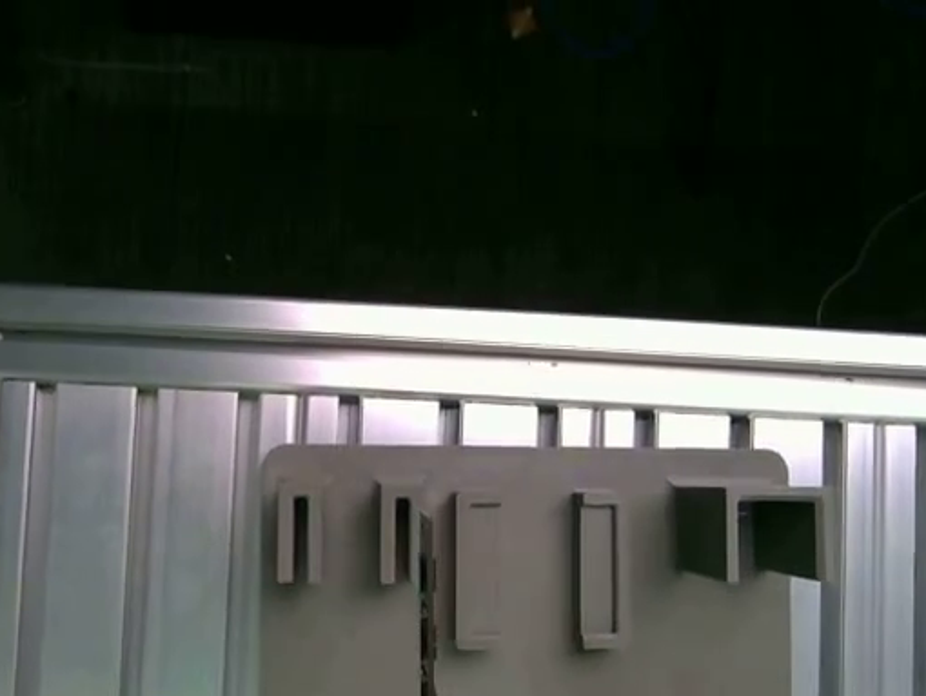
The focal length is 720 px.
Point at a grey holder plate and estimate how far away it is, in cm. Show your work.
Location: (612, 591)
Edge pixels: (261, 650), (788, 655)
Apparent size = √((788 - 261)² + (655 - 650)²) = 527 px
Real size ≈ 20.6 cm
Distance = focal length · real size / apparent size = 720 · 20.6 / 527 = 28.1 cm
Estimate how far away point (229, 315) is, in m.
0.281
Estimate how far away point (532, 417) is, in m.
0.287
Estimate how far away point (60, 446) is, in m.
0.277
